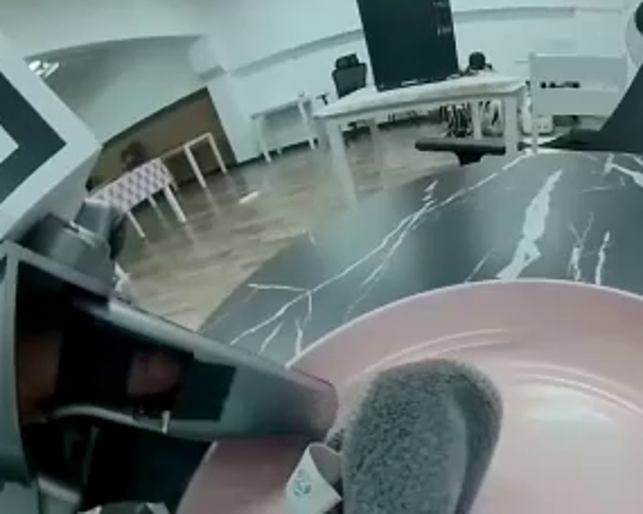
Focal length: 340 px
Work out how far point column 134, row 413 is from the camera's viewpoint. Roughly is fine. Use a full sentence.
Seen from the camera, point column 134, row 413 lies at a depth of 3 in.
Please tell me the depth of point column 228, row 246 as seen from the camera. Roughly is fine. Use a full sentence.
Point column 228, row 246 appears at a camera distance of 116 in.
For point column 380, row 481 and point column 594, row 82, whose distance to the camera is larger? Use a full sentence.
Between point column 380, row 481 and point column 594, row 82, the object deeper in the scene is point column 594, row 82.
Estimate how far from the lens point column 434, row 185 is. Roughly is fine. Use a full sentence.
In camera coordinates, point column 434, row 185 has a depth of 16 in.
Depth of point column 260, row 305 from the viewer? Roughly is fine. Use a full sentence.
From the look of it, point column 260, row 305 is 11 in from the camera.
